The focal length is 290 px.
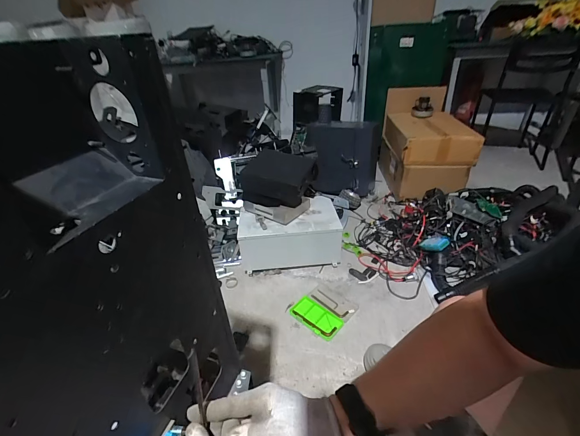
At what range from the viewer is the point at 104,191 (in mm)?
259

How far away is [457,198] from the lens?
4.689 ft

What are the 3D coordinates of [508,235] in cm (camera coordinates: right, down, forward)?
(92.0, 7.3, 123.2)

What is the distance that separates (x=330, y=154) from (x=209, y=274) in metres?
1.362

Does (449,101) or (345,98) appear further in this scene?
(345,98)

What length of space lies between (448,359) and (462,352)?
0.061 ft

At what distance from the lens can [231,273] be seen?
1.298m

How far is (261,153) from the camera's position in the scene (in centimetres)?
145.4

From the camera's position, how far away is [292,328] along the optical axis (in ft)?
3.439

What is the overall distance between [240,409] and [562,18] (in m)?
2.696

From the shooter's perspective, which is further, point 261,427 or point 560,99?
point 560,99

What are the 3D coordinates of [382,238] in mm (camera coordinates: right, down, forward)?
(444, 98, 1411)

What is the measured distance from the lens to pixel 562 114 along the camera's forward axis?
1998 millimetres

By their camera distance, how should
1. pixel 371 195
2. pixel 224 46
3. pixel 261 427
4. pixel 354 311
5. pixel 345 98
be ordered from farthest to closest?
pixel 345 98, pixel 224 46, pixel 371 195, pixel 354 311, pixel 261 427

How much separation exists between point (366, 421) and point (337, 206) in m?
1.314

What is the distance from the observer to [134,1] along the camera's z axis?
197.4 cm

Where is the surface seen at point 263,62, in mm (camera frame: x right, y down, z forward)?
(-180, -1057, 1991)

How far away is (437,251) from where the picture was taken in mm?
1193

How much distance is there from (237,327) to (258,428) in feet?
2.589

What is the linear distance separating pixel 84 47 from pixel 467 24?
2.733 m

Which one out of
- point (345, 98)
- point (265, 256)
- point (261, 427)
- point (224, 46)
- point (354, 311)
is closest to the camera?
point (261, 427)

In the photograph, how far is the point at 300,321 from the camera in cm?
106.1

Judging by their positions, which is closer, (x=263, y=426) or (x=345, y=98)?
(x=263, y=426)
